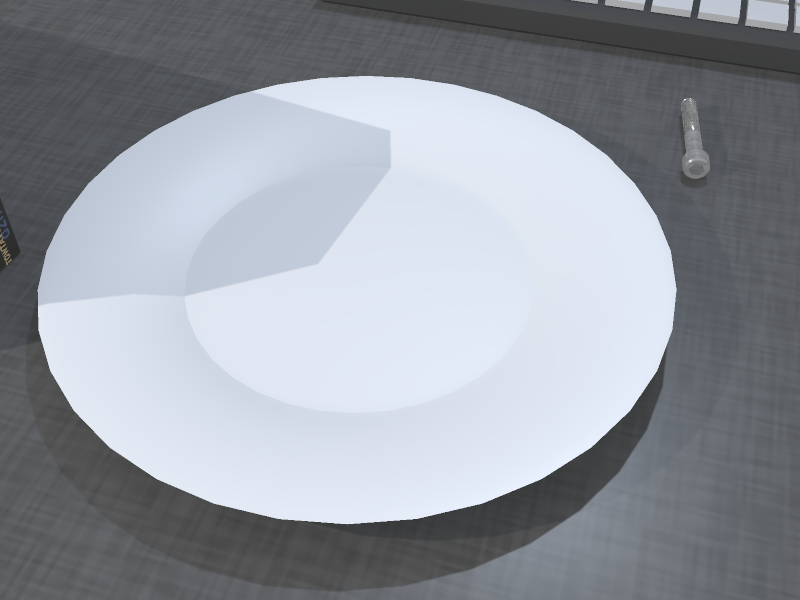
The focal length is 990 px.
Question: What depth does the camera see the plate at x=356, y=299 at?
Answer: about 30.8 cm

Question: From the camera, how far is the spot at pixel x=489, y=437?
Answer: about 26.2 cm

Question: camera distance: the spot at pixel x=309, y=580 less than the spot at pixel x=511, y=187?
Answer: yes

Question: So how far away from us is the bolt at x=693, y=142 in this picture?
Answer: about 35.9 cm

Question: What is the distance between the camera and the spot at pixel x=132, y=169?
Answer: about 33.8 cm

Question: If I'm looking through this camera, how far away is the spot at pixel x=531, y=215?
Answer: about 33.1 cm

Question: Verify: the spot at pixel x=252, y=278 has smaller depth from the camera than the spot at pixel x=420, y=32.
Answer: yes

